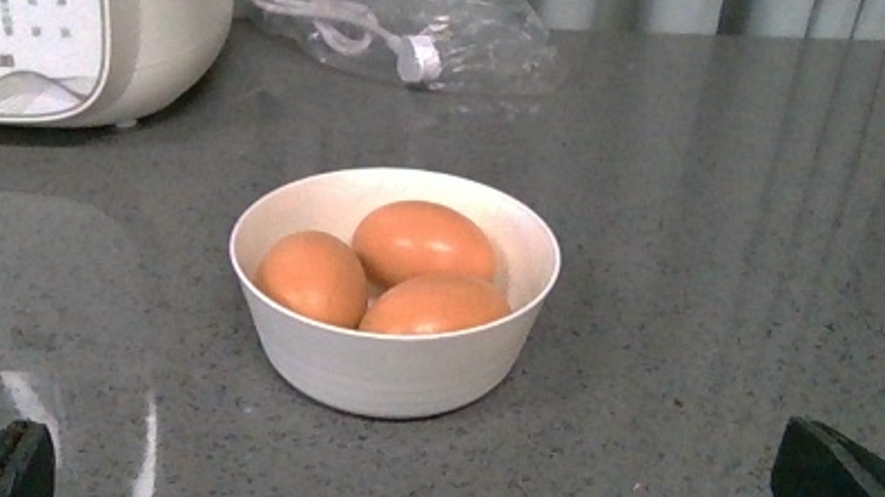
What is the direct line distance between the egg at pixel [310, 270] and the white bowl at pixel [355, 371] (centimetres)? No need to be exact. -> 4cm
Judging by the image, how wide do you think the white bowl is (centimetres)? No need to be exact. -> 11cm
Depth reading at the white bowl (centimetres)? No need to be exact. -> 29cm
